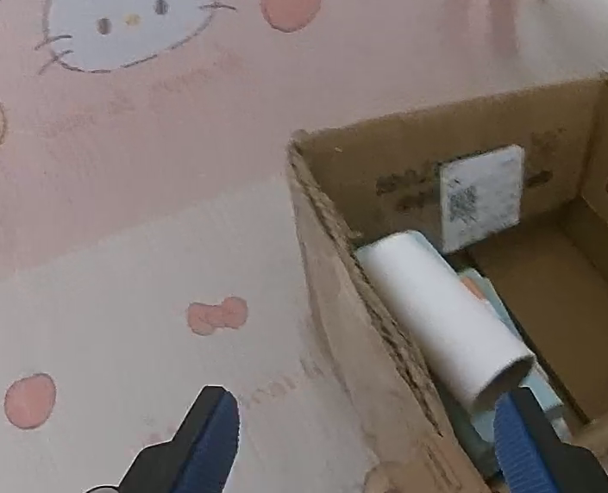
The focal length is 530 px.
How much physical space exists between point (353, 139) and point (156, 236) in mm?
280

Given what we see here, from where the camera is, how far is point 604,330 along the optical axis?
433 millimetres

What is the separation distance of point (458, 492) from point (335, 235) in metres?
0.144

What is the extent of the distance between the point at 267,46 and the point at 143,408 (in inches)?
15.00

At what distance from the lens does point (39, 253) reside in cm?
52.5

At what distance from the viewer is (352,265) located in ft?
0.875

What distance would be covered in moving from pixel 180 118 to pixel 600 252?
45.4cm

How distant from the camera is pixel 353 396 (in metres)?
0.397

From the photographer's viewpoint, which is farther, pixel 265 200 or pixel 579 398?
pixel 265 200

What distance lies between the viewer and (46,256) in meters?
0.528

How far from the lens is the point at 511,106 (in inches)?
14.58

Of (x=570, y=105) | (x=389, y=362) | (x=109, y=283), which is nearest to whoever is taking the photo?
(x=389, y=362)

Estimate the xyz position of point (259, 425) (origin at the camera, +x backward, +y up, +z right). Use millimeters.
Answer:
(-401, -140, -38)

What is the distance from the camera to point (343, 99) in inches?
23.21

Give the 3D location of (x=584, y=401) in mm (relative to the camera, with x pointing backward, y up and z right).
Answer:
(-388, -131, 234)

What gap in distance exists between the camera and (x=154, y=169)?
1.811 ft

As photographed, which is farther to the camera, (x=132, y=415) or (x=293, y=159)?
(x=132, y=415)

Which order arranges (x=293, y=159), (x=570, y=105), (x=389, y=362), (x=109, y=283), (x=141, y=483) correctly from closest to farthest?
(x=141, y=483) < (x=389, y=362) < (x=293, y=159) < (x=570, y=105) < (x=109, y=283)

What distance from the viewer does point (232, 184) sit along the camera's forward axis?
58.4cm

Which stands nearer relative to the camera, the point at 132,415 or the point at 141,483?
the point at 141,483

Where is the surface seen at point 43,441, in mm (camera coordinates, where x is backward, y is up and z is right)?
(-389, -160, -226)

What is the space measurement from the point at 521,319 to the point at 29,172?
508 millimetres

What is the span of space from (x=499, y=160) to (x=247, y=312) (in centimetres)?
25.4
